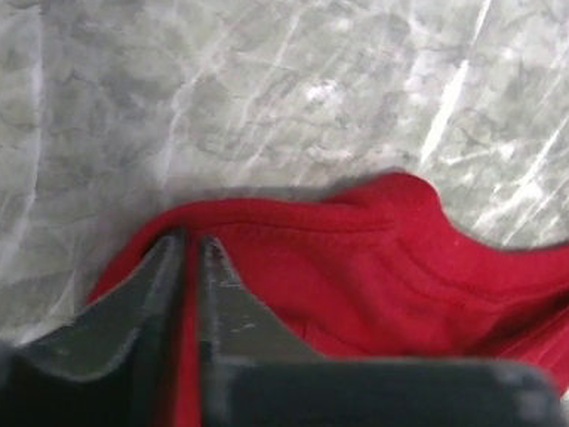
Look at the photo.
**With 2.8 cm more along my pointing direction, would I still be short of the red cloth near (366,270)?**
No.

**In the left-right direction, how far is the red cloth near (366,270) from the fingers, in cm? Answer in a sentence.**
The lateral shift required before the jaws line up with the red cloth near (366,270) is 5.3 cm to the right.

